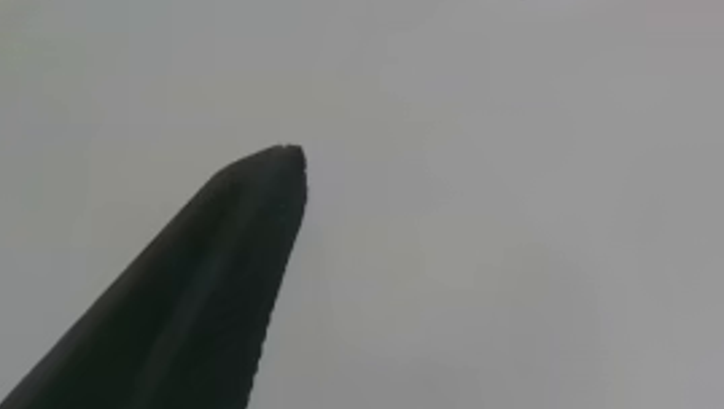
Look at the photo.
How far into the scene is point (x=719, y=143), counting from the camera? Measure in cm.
34.4
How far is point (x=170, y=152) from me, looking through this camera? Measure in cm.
37.6
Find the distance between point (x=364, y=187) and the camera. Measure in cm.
34.7
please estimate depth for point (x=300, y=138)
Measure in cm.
37.4
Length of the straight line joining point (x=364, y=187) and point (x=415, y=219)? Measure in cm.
2.9
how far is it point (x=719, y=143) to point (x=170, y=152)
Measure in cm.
22.4
